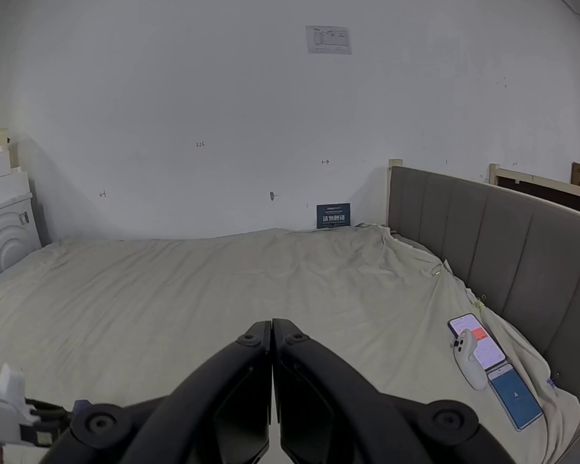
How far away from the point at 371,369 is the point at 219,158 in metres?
1.072

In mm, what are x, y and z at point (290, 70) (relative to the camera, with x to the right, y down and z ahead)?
(12, -775, 1007)

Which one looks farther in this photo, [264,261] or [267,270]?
[264,261]

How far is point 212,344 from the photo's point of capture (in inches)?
19.49

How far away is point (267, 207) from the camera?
48.04 inches

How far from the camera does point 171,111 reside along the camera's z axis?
1025 mm

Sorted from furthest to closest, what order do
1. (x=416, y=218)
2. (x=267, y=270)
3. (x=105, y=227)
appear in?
(x=105, y=227) > (x=416, y=218) > (x=267, y=270)

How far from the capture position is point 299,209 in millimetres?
1235

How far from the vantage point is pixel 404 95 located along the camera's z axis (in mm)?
1073

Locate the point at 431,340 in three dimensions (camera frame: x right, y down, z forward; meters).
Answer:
(0.313, 0.241, 0.451)

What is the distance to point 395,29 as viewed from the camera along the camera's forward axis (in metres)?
0.940

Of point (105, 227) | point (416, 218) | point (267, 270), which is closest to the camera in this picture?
point (267, 270)

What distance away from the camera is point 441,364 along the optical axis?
1.275 feet

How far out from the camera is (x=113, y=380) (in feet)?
1.169

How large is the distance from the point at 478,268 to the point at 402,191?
53.3 cm

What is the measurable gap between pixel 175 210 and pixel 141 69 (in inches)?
31.48

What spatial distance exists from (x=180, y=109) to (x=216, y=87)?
20.9 cm

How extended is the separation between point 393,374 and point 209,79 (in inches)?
51.63

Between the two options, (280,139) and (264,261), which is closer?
(264,261)

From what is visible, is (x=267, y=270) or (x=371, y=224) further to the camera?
(x=371, y=224)

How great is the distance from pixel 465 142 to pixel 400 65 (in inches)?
23.70

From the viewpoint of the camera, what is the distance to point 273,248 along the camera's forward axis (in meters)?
1.008

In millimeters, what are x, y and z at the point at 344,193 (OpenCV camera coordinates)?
(280, -197, 1224)
